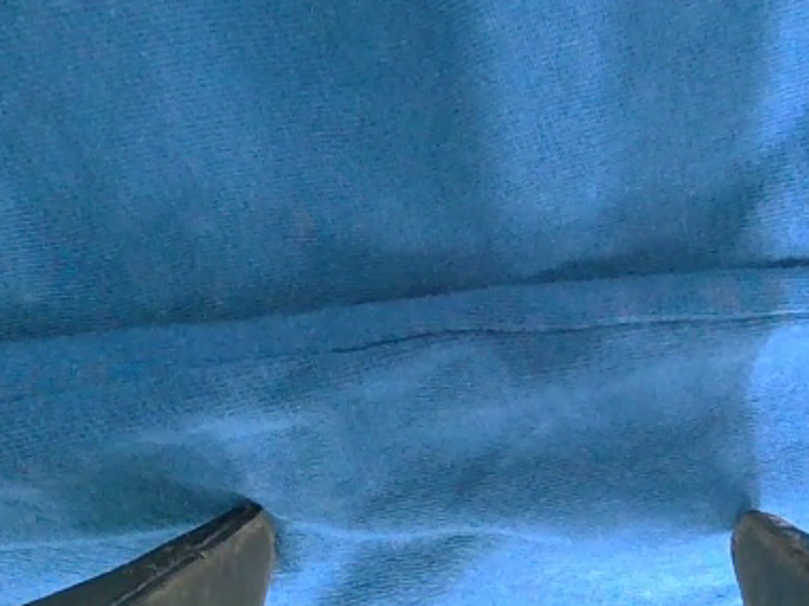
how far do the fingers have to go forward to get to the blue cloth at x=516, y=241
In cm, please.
Close to 1.9 centimeters.
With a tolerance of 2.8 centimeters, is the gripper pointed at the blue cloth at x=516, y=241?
no
